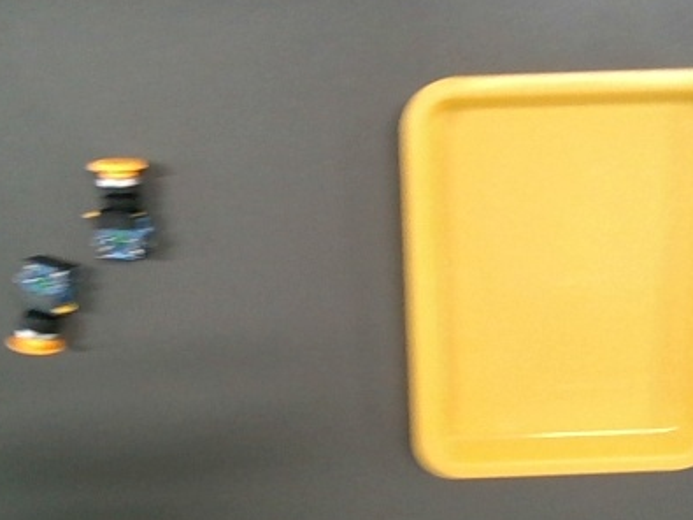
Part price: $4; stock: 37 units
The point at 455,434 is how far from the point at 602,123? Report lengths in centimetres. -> The distance separating the point at 602,123 and the point at 455,434 is roughly 29.3 centimeters.
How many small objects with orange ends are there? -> There are two.
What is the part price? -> $4
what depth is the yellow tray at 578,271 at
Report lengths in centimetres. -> In camera coordinates, the yellow tray at 578,271 has a depth of 55.9 centimeters.
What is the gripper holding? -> Nothing visible
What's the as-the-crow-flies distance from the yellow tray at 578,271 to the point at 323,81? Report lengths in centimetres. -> The yellow tray at 578,271 and the point at 323,81 sit about 25.9 centimeters from each other.
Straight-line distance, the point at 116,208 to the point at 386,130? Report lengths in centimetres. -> The direct distance between the point at 116,208 and the point at 386,130 works out to 22.6 centimeters.
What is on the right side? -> A yellow tray
